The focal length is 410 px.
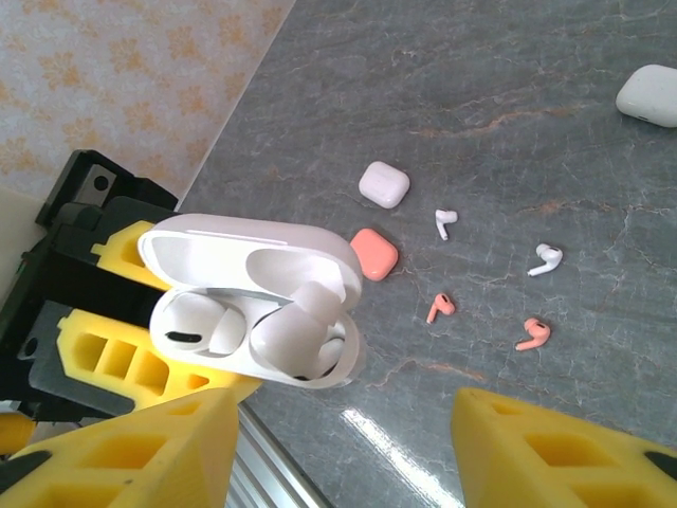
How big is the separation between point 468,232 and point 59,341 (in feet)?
1.188

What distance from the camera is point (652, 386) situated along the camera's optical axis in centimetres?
30.3

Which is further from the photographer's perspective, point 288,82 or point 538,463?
point 288,82

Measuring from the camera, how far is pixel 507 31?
458mm

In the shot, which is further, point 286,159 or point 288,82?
point 288,82

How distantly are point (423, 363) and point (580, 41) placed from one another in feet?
1.166

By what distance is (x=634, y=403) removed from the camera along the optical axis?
0.306m

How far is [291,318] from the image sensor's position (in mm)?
95

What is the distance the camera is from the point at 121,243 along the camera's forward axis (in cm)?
13.8

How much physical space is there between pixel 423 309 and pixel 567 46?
0.304m

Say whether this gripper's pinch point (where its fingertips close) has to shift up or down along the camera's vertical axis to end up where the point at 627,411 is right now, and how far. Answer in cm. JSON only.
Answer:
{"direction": "down", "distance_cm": 8.5}

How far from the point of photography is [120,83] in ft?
2.147

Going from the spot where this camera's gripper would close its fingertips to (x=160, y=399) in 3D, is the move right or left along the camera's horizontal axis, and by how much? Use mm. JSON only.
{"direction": "left", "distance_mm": 55}

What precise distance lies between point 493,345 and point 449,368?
0.047 meters

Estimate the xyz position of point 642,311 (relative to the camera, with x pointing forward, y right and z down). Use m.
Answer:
(0.319, 0.234, 0.048)

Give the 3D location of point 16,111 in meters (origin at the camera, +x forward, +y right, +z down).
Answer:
(0.582, -0.463, -0.197)

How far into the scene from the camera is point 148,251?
0.107 meters

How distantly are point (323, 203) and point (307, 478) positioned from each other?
1.046 feet

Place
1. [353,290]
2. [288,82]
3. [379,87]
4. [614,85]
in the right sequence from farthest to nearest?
[288,82]
[379,87]
[614,85]
[353,290]

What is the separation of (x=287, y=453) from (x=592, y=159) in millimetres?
433

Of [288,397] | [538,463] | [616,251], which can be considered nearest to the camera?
[538,463]

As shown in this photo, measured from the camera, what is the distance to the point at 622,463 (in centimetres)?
6.0

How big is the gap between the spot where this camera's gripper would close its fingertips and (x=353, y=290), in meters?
0.027

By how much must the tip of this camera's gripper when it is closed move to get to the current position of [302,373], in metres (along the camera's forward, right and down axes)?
(0.007, -0.010, -0.005)

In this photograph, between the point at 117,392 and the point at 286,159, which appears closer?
the point at 117,392

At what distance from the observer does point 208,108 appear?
2.532 ft

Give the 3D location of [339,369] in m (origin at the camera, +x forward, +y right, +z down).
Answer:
(0.108, -0.001, 0.031)
